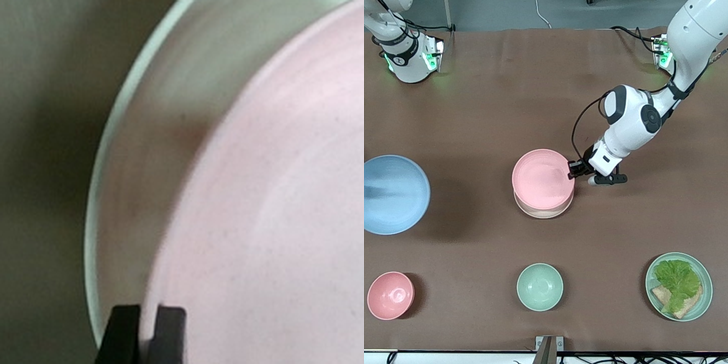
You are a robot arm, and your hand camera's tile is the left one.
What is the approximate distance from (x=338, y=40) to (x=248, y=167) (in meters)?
0.04

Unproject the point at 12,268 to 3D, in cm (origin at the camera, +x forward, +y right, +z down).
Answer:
(17.9, -4.7, 2.4)

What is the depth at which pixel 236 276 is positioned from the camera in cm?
17.8

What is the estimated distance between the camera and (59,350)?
0.19 m

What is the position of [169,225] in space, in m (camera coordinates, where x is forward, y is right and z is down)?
(0.149, -0.003, 0.010)

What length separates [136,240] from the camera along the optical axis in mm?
190

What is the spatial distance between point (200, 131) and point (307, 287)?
5.6 centimetres

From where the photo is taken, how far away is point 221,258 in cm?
17.4

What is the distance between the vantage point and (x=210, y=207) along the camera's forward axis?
0.552 ft

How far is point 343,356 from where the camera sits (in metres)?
0.20

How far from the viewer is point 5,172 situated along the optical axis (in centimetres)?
17.2

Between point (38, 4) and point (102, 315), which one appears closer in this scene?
point (38, 4)

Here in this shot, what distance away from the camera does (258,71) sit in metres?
0.16

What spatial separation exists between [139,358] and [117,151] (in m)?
0.06

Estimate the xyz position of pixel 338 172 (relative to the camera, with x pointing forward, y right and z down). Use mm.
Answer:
(187, 46, -3)

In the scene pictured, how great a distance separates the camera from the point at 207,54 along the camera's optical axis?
0.19 m

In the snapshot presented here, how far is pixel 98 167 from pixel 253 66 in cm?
5.8

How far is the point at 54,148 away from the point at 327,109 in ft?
0.25

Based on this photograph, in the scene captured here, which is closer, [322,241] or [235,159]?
[235,159]

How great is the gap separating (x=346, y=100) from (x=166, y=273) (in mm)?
72
